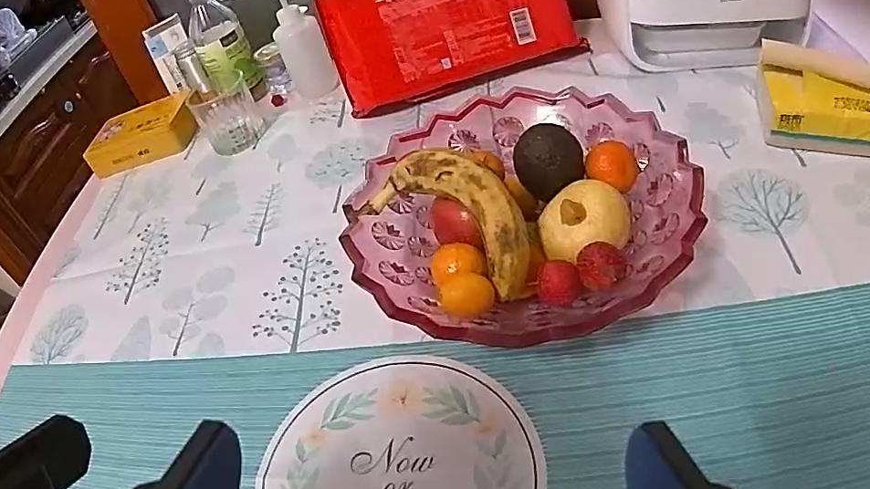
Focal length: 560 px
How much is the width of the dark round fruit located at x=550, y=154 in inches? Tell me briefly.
My estimate is 2 inches.
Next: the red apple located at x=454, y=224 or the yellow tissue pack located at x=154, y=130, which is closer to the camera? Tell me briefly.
The red apple is closer to the camera.
